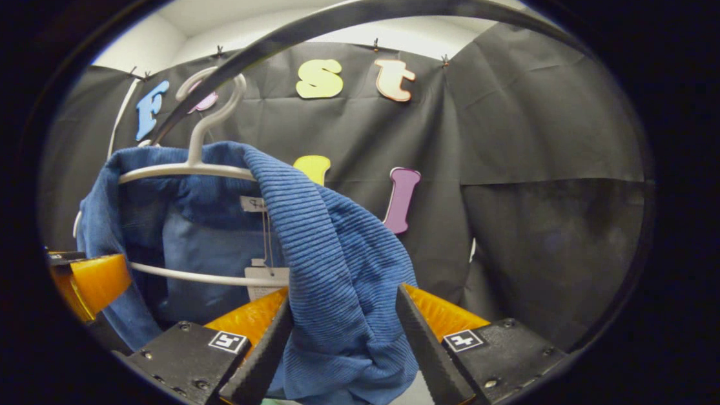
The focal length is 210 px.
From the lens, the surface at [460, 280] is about 0.780 m away.
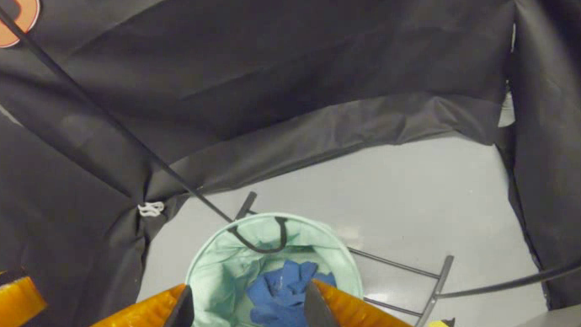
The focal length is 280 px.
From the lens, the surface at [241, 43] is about 0.680 m away.
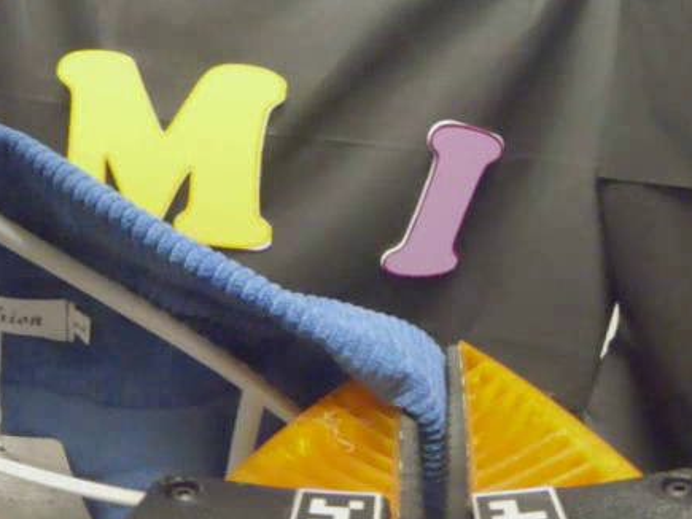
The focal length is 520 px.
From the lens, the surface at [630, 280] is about 0.721 m away.
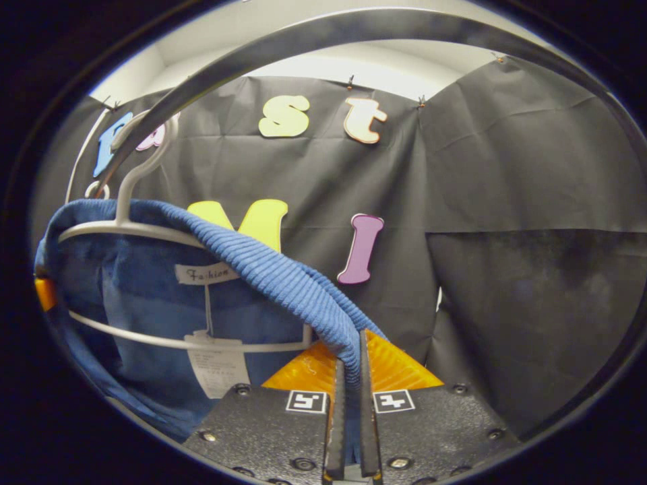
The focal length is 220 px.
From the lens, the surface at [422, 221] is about 0.783 m away.
